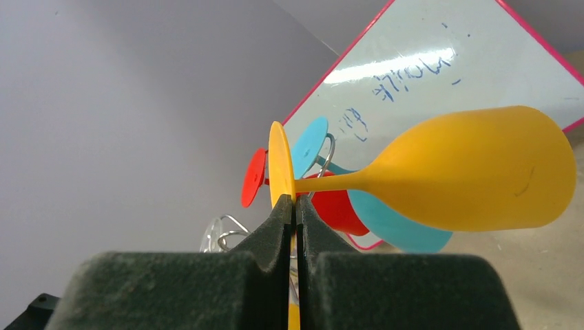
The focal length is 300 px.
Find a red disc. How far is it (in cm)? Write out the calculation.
Position in the image: (256, 168)
Opposite edges: (247, 206), (262, 148)
Apparent size = sqrt((262 - 247)**2 + (206 - 148)**2) = 60 px
Real size ~ 7.1 cm
Depth = focal length * real size / apparent size = 300 * 7.1 / 60 = 35.5 cm
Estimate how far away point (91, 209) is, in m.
0.607
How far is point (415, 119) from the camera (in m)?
0.470
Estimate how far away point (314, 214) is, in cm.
11.4
